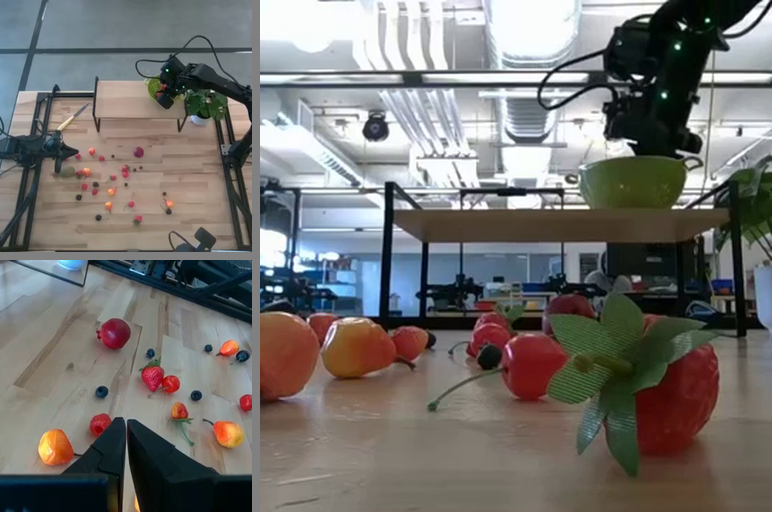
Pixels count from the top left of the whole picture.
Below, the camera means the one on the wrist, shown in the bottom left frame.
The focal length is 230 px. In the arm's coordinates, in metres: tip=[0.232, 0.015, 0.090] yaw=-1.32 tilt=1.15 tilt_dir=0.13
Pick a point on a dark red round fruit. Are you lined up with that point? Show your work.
Dark red round fruit: pixel (115, 333)
Going straight down, the gripper lands at: (80, 511)
Offset right in the picture ≈ 0.031 m
Offset up in the picture ≈ 0.252 m
Picture right, in the arm's axes = (cos(yaw), sin(yaw)) = (cos(-1.32), sin(-1.32)) = (0.248, -0.969)
Picture up, in the arm's axes = (-sin(yaw), cos(yaw)) = (0.969, 0.248)
Move = offset right × picture right + offset up × picture up = 0.031 × (0.248, -0.969) + 0.252 × (0.969, 0.248) = (0.252, 0.032) m
Goal = tip + move = (0.232, 0.015) + (0.252, 0.032) = (0.484, 0.047) m
Distance to move = √(0.252² + 0.032²) = 0.254 m
Lined up (within 0.02 m)? 0.254 ≥ 0.02, so no
